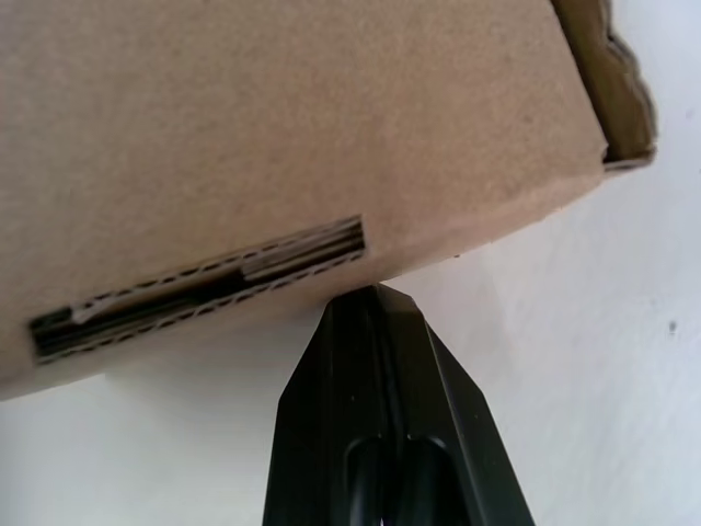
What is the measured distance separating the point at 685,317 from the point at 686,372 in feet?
0.05

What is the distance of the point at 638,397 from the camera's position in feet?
0.36

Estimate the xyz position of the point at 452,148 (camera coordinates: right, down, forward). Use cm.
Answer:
(1.5, -1.6, 6.0)

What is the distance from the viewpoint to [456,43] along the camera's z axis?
0.203 ft

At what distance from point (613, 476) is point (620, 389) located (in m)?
0.02

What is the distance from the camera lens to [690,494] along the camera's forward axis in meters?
0.11

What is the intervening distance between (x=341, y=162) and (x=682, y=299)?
4.30 inches

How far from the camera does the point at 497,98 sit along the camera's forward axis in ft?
0.20

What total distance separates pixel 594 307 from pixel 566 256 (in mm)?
15

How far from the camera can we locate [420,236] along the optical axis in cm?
6.1

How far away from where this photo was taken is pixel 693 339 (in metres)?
0.11

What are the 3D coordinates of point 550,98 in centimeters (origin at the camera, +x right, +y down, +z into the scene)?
(3.1, -2.5, 6.4)

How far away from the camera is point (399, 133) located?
0.192 ft

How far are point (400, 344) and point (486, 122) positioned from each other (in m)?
0.03

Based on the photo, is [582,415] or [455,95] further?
[582,415]

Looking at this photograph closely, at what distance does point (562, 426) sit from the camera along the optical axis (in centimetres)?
10.8

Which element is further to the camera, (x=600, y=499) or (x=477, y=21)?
(x=600, y=499)

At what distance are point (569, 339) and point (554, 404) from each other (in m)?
0.02

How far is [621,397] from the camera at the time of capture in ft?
0.36

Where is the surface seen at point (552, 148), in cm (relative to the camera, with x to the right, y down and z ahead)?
(3.1, -1.7, 6.4)

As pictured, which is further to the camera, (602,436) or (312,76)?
(602,436)
